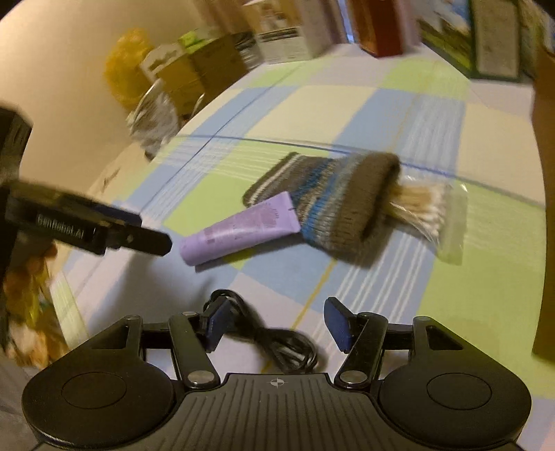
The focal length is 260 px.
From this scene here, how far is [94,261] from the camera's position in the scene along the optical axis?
326 millimetres

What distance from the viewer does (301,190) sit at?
232mm

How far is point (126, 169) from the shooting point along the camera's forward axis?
1.193 meters

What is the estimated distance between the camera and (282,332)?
15.3 cm

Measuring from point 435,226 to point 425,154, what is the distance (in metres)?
0.106

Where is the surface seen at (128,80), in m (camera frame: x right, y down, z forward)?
(-0.844, -0.911, 1.096)

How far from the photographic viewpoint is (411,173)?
22.4cm

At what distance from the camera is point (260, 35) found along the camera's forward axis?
0.482 meters

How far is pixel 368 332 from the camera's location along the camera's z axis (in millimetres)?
82

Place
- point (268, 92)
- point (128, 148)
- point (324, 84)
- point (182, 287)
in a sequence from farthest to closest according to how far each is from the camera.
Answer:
1. point (128, 148)
2. point (268, 92)
3. point (324, 84)
4. point (182, 287)

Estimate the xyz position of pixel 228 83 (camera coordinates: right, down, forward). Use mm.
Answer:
(-243, -782, 1114)

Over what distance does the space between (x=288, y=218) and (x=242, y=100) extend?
363mm

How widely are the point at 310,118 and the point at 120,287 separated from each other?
13.15 inches

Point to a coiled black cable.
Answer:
[274,340]

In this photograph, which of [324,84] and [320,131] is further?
[324,84]

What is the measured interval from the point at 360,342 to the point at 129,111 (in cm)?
175.0

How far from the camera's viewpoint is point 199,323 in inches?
3.77

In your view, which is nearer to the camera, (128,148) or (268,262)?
(268,262)
